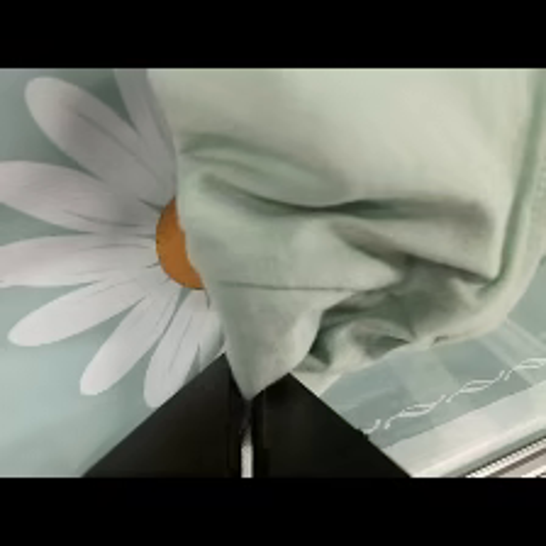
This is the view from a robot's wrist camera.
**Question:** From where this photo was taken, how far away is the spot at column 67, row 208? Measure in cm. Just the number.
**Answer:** 13.6

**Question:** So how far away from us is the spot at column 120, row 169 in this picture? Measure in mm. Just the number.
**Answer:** 137

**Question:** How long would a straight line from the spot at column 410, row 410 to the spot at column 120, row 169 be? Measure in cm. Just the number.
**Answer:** 17.7

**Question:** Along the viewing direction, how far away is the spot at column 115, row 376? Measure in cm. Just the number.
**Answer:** 17.0

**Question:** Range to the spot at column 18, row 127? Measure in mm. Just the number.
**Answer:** 122

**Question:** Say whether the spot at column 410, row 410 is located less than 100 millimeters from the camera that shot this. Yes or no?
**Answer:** no

